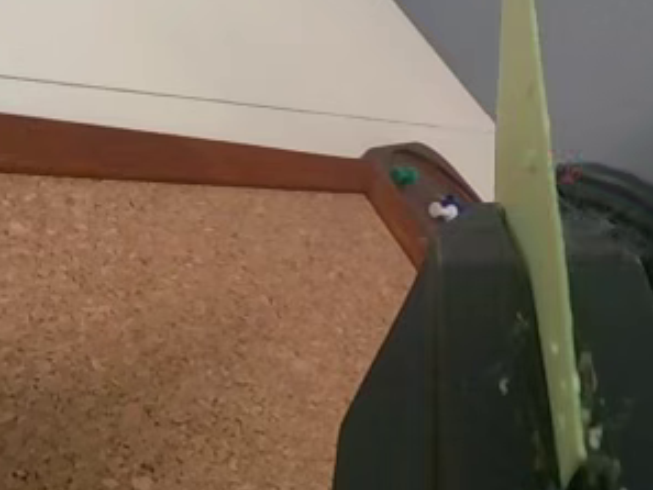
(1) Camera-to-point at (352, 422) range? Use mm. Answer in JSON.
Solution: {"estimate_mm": 66}
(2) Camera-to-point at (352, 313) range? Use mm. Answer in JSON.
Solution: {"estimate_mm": 276}
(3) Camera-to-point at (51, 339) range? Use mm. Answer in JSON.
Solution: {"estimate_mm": 190}
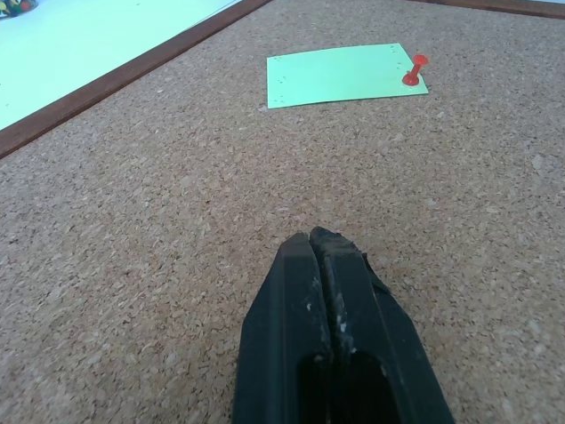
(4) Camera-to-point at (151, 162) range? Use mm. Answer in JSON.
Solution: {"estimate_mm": 141}
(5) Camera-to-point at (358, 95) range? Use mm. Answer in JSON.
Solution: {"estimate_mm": 163}
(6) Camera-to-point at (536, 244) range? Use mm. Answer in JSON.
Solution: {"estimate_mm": 104}
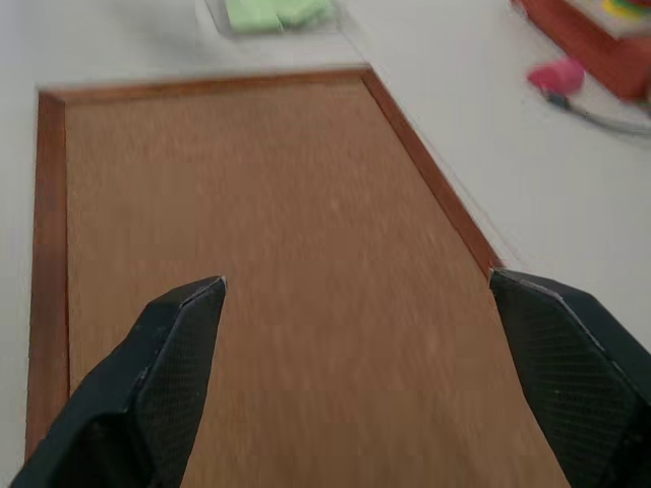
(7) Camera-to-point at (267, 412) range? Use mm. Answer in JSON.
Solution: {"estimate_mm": 204}
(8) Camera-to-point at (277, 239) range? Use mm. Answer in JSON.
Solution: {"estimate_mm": 262}
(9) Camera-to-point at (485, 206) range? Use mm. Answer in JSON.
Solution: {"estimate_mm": 325}
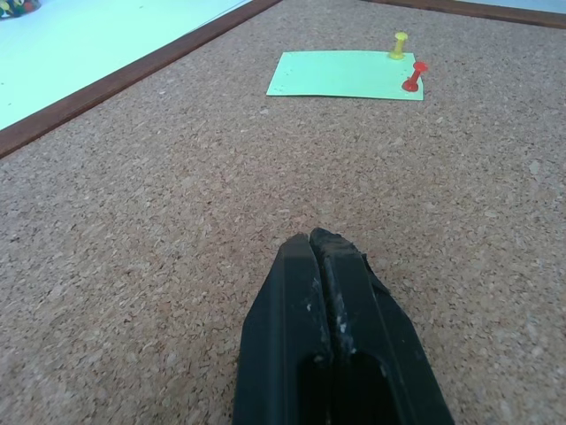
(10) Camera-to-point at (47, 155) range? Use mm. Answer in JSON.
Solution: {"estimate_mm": 147}
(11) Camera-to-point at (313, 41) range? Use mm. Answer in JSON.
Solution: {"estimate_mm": 211}
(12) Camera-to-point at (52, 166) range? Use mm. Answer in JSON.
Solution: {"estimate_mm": 142}
